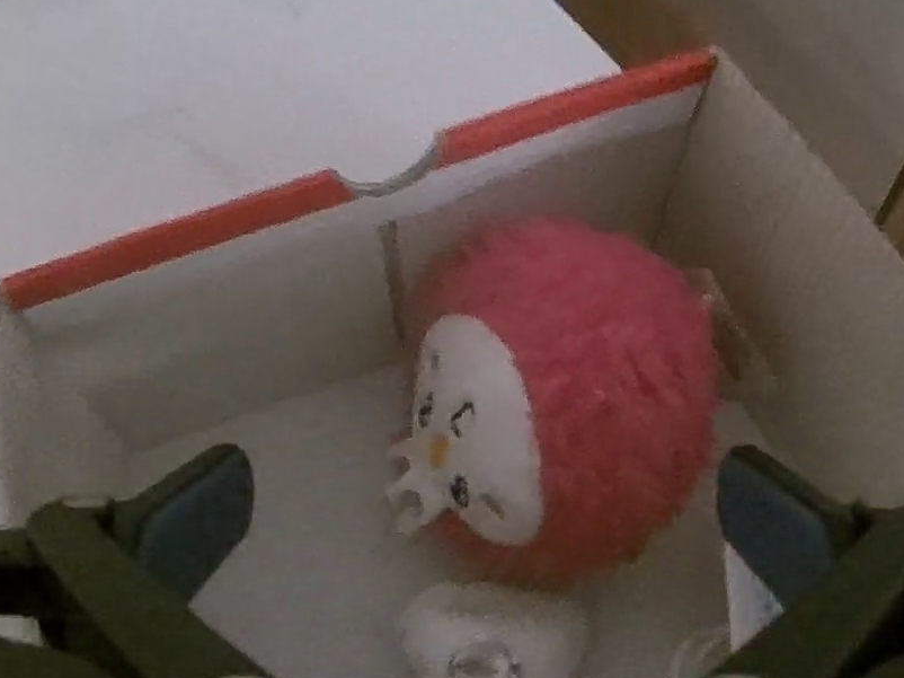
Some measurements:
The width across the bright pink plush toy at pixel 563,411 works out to 8 centimetres.
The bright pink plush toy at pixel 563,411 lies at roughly 19 centimetres from the camera.
